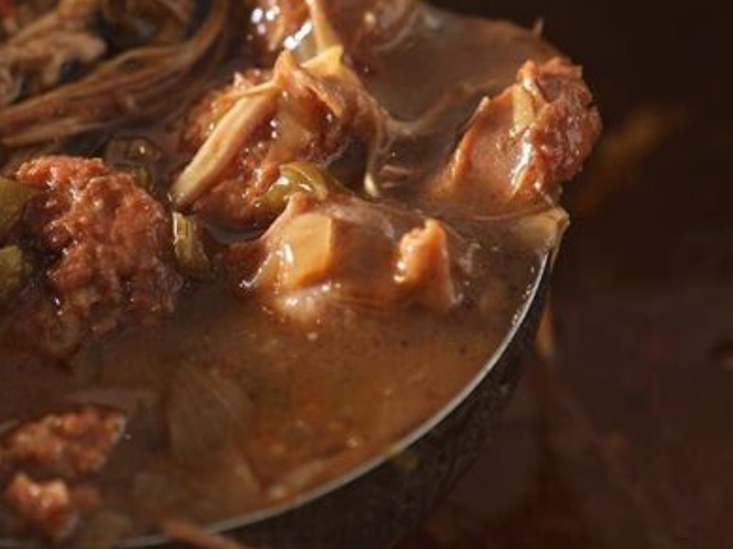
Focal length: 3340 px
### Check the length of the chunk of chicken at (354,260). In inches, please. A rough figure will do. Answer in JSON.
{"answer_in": 1}

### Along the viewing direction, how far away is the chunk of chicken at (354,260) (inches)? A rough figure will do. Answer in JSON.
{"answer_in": 14}

